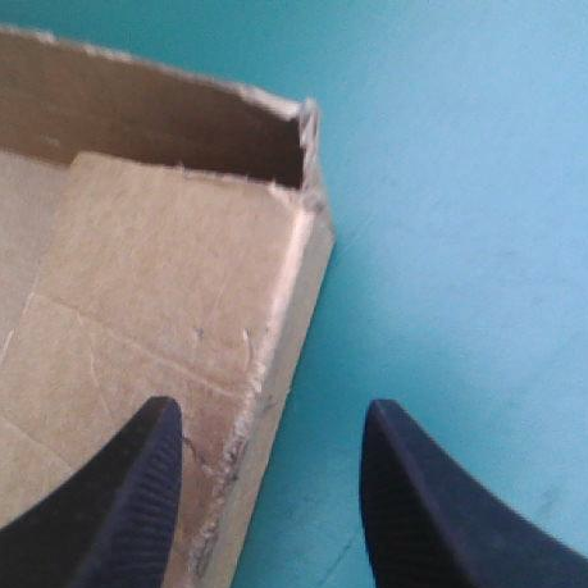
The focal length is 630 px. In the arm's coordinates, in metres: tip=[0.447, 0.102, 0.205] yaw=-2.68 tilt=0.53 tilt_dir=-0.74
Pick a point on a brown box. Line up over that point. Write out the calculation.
Brown box: pixel (92, 227)
Going straight down, the gripper lands at: (332, 404)
Gap right in the picture ≈ -0.065 m
Gap up in the picture ≈ 0.055 m
Picture right, in the arm's axes = (cos(yaw), sin(yaw)) = (cos(-2.68), sin(-2.68)) = (-0.895, -0.445)
Picture up, in the arm's axes = (-sin(yaw), cos(yaw)) = (0.445, -0.895)
Move = gap right × picture right + gap up × picture up = -0.065 × (-0.895, -0.445) + 0.055 × (0.445, -0.895) = (0.083, -0.020) m
New position = tip + move = (0.447, 0.102) + (0.083, -0.020) = (0.530, 0.082) m
Distance to move = √(0.083² + (-0.020)²) = 0.085 m
Lined up before moving (within 0.02 m)? 0.085 ≥ 0.02, so no
